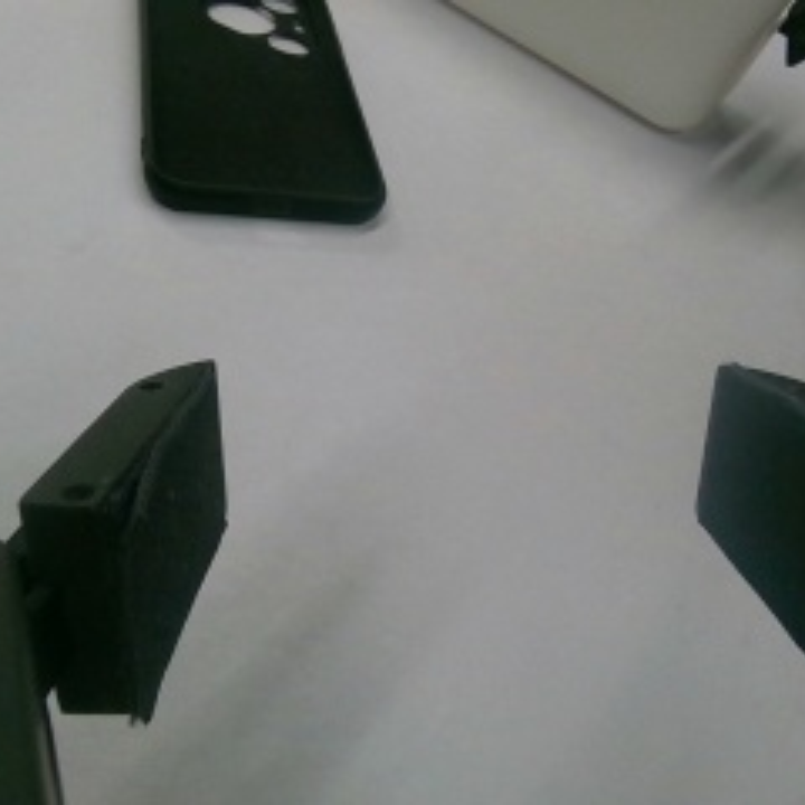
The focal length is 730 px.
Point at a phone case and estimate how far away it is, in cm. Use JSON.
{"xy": [256, 149], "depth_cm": 24.7}
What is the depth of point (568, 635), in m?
0.174
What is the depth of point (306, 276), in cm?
22.4
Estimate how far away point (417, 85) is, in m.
0.316
